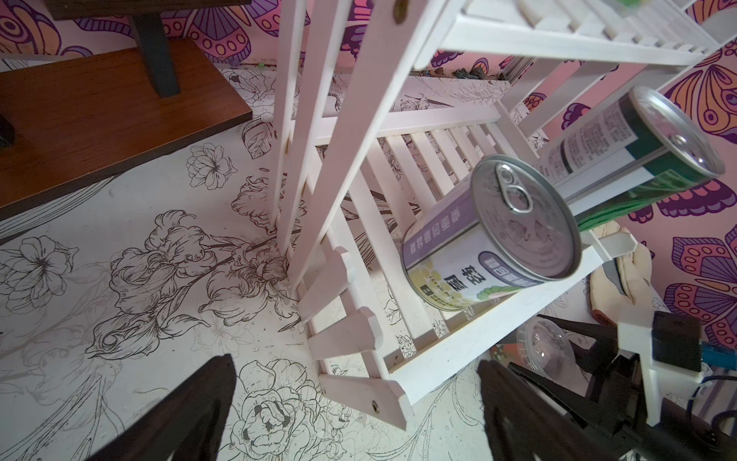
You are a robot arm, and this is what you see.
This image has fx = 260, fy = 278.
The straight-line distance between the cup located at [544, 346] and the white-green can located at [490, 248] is 0.258m.
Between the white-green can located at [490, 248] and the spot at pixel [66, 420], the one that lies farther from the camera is the spot at pixel [66, 420].
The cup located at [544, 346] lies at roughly 0.301m from the camera.
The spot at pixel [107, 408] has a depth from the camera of 0.210m.
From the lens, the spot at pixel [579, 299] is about 0.439m away.
